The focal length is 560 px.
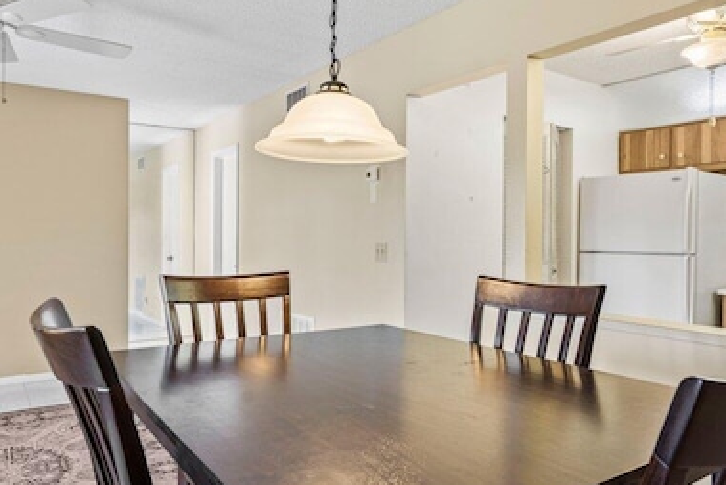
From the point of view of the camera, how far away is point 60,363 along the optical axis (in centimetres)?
94

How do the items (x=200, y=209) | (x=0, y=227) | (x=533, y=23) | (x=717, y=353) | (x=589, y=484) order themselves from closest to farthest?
1. (x=589, y=484)
2. (x=717, y=353)
3. (x=533, y=23)
4. (x=0, y=227)
5. (x=200, y=209)

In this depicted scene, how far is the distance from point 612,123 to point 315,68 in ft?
7.65

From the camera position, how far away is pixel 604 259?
150 inches

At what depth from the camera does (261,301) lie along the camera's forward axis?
2.27 metres

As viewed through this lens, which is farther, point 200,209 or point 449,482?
point 200,209

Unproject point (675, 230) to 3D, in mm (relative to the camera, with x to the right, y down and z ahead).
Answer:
(1953, -74, 3396)

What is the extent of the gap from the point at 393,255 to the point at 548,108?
1.56 m

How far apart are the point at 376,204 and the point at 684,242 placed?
1.92 meters

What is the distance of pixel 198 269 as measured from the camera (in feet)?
21.1

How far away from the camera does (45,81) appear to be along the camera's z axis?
178 inches

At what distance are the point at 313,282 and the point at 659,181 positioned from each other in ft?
8.05

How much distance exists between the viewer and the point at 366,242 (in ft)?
11.8

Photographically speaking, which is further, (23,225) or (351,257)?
(23,225)

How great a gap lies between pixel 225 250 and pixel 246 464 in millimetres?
4992

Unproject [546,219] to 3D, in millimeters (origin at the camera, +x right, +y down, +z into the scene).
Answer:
(1329, -170, 3965)

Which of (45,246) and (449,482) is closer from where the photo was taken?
(449,482)

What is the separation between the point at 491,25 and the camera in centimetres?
262

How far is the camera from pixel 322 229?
4.03 m

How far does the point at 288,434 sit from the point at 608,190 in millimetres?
3350

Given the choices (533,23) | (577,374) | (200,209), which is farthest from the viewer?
(200,209)

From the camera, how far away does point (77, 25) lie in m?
3.23

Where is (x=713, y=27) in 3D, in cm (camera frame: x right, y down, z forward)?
(162, -99, 246)
